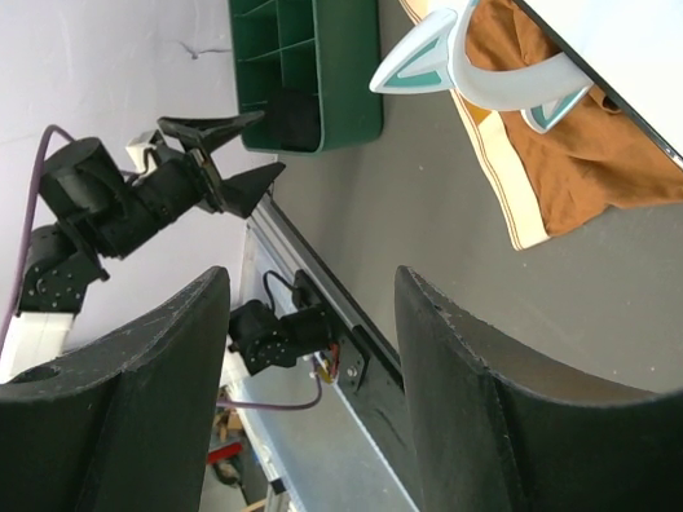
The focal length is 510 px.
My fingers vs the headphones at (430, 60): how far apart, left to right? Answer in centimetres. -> 5.6 cm to the right.
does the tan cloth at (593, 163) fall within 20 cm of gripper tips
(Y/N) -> N.
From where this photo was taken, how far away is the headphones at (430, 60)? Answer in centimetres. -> Around 25.1 cm.
